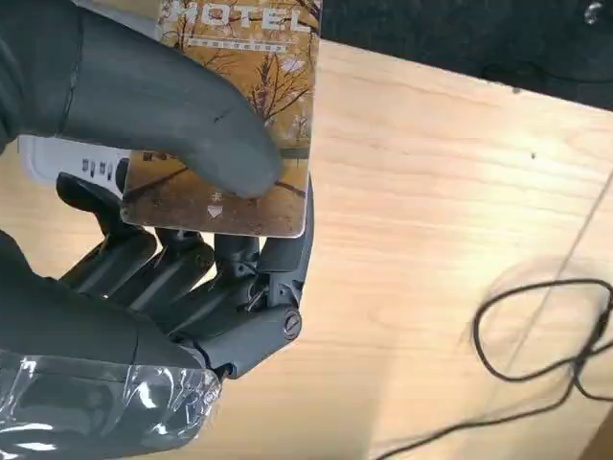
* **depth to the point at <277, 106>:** 0.118 m
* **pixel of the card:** <283, 93>
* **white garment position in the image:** No white garment in this image
